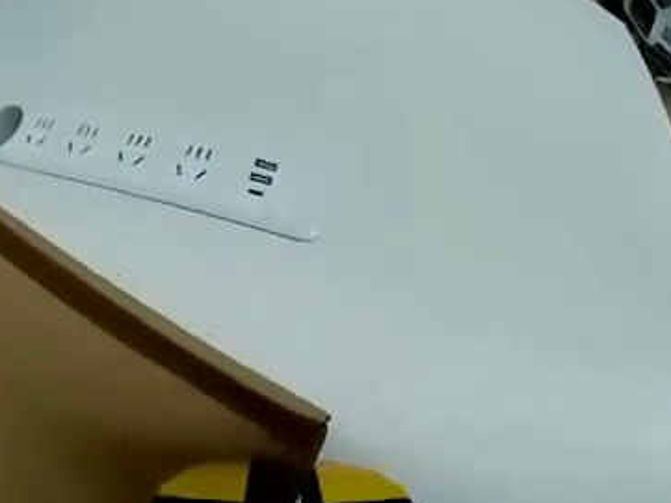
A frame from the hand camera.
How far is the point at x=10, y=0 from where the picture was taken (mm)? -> 258 millimeters
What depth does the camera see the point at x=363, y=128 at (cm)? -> 25.5 centimeters
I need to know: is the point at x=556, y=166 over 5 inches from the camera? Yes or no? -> yes
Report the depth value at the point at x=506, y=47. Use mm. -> 334 millimeters
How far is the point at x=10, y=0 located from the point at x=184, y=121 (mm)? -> 331 millimeters
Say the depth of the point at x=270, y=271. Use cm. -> 21.0 centimeters
